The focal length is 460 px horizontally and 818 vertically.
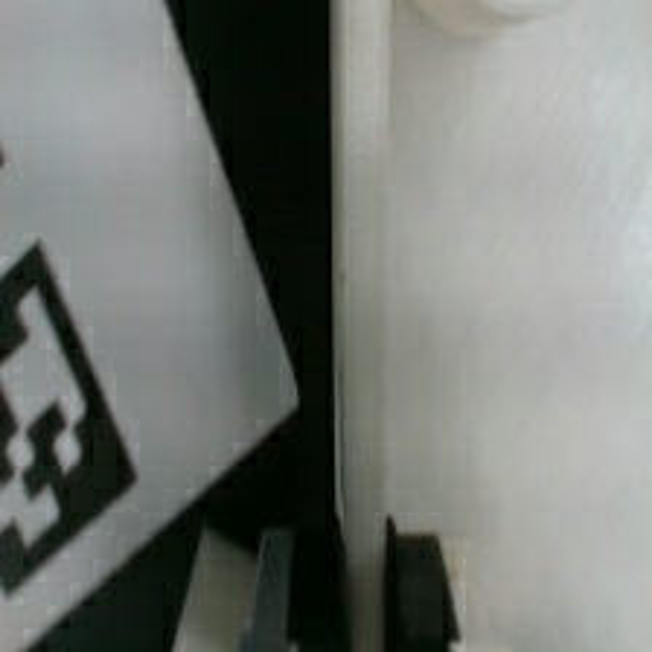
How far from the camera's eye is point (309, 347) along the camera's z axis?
0.140 metres

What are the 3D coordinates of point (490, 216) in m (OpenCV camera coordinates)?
(0.044, -0.016, 0.125)

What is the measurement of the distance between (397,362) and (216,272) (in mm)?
55

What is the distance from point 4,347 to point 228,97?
0.078 m

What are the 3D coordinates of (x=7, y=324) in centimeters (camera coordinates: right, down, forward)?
(-9.4, 0.1, 13.3)

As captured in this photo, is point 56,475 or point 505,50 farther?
point 56,475

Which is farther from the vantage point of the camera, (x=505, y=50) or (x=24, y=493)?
(x=24, y=493)

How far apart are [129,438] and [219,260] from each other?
42 millimetres

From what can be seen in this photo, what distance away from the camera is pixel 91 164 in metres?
0.129

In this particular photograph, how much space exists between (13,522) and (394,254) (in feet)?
0.410

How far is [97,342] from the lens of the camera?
0.136 m

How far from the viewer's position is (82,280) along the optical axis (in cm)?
13.3

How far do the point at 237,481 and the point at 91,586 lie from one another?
0.165 ft

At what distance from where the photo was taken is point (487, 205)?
12.5 cm

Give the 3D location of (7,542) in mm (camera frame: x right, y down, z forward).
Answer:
(-100, 39, 143)

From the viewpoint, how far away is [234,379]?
0.140 m

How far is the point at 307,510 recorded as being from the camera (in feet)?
0.487

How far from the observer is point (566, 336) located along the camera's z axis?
0.131 metres

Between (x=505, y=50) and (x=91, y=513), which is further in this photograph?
(x=91, y=513)

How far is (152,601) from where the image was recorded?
5.86 inches

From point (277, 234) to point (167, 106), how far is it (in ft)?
0.119
